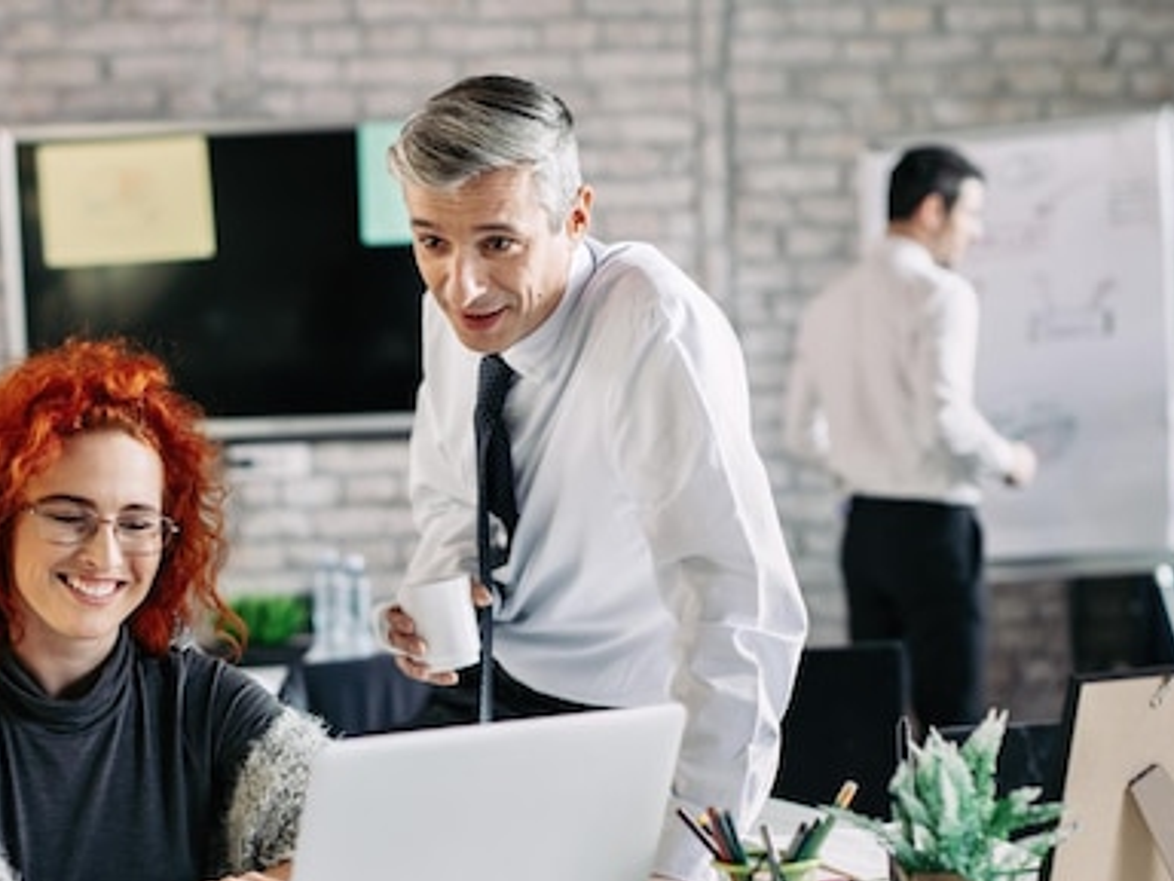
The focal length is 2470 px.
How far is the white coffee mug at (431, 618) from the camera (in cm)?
254.9
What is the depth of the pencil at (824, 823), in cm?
186.6
